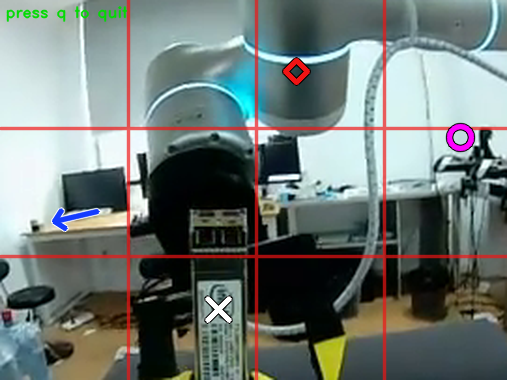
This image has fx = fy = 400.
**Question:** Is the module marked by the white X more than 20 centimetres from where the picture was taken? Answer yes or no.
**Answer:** No

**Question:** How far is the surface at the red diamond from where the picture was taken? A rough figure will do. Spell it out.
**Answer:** Thirty-three centimetres

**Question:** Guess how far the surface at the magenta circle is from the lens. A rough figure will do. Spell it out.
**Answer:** Two hundred seventy-three centimetres

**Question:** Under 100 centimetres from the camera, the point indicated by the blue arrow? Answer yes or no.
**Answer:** No

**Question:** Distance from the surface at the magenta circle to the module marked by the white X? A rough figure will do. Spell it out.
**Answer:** Three hundred twelve centimetres

